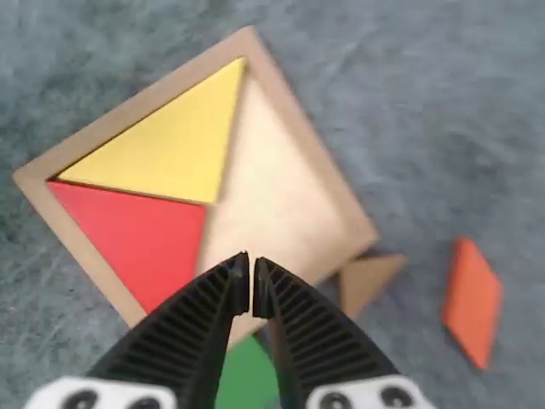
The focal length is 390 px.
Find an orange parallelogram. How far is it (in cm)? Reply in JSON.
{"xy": [471, 301], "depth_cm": 20.8}
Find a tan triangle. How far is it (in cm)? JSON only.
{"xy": [369, 276], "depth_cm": 19.7}
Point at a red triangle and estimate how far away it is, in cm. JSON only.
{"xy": [129, 234], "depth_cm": 17.5}
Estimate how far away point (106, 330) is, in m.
0.184
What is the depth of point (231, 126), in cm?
18.9
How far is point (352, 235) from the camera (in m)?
0.196
